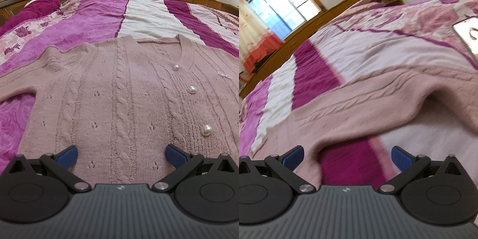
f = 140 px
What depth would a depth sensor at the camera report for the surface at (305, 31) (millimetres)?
1887
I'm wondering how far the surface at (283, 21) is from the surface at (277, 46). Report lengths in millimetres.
691
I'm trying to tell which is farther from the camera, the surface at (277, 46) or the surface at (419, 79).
surface at (277, 46)
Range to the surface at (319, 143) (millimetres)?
204
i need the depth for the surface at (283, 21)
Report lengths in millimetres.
1974
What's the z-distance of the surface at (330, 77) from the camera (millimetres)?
364
